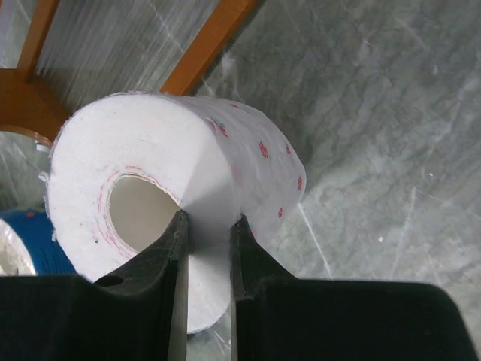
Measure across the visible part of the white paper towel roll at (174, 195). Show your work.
Physical size ≈ 11.1 cm
Endpoints: (59, 134), (263, 242)
Apparent size = sqrt((263 - 59)^2 + (242 - 134)^2) = 231 px
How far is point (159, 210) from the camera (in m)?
0.165
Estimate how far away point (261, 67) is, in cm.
25.5
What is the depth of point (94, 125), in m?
0.146
